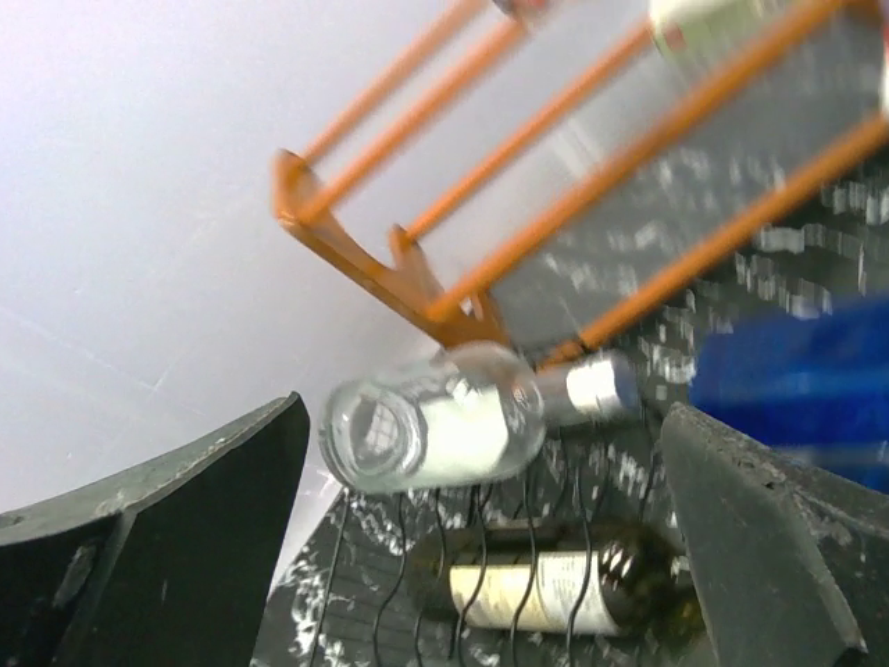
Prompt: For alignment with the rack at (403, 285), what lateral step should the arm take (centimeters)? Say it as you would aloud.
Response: seven centimetres to the left

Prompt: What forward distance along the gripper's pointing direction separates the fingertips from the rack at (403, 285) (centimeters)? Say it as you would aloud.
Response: twenty-seven centimetres

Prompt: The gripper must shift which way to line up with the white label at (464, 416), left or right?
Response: left

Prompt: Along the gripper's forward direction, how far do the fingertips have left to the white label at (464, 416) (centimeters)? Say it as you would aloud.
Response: fifteen centimetres

